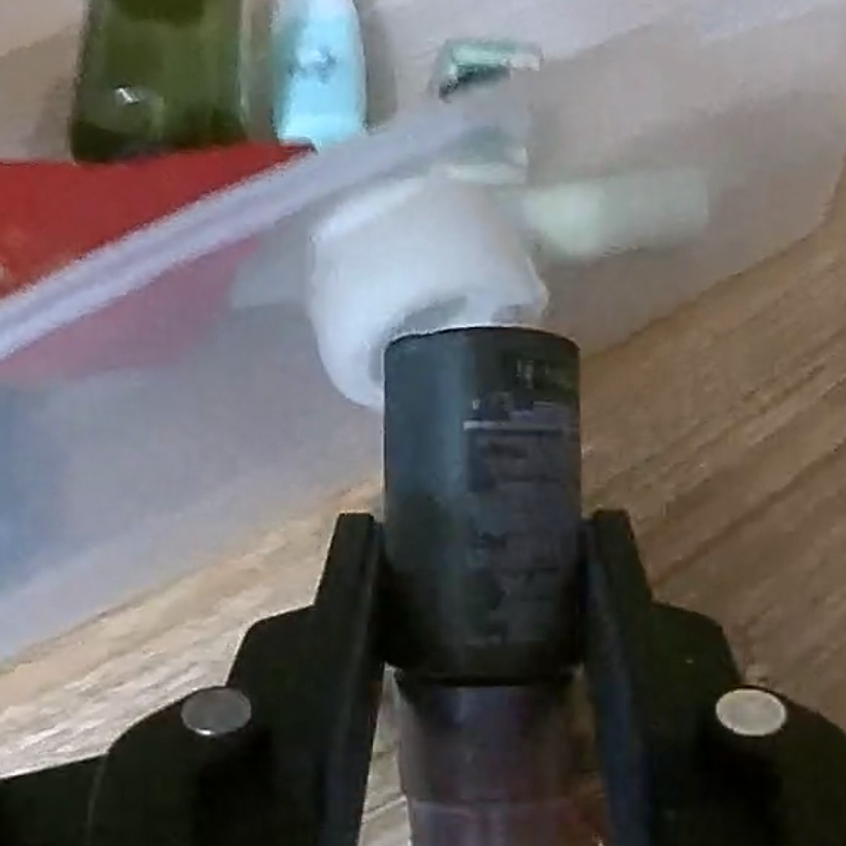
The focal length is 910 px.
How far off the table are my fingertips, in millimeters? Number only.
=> 22
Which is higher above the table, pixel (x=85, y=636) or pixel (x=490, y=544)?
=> pixel (x=490, y=544)
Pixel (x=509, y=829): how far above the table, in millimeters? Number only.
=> 26
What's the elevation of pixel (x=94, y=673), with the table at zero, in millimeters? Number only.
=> 0
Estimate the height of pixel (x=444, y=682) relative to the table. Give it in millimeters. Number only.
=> 37
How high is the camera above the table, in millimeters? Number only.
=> 145
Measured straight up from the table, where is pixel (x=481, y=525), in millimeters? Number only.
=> 47
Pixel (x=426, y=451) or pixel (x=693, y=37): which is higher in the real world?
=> pixel (x=693, y=37)
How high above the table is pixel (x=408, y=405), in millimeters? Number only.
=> 51
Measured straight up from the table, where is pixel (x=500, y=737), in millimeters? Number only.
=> 32
